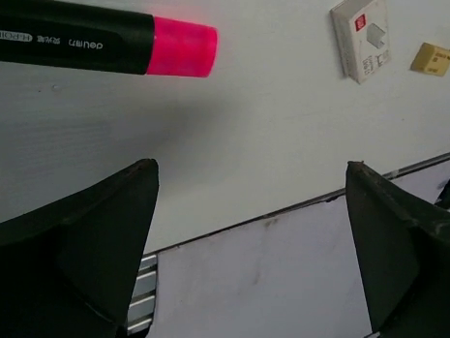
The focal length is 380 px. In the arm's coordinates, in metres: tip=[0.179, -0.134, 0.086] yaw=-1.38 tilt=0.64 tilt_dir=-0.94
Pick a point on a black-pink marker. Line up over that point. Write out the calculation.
Black-pink marker: pixel (77, 37)
Where the gripper would land: (175, 88)
Gap right in the picture: about -0.040 m
Gap up in the picture: about 0.043 m
Picture right, in the arm's axes = (cos(yaw), sin(yaw)) = (cos(-1.38), sin(-1.38)) = (0.190, -0.982)
Picture up, in the arm's axes = (-sin(yaw), cos(yaw)) = (0.982, 0.190)
Move = gap right * picture right + gap up * picture up = -0.040 * (0.190, -0.982) + 0.043 * (0.982, 0.190) = (0.035, 0.047) m
New position = tip + move = (0.179, -0.134) + (0.035, 0.047) = (0.214, -0.087) m
Distance to move = sqrt(0.035^2 + 0.047^2) = 0.059 m
Lined up before moving (within 0.02 m)? 0.059 >= 0.02, so no
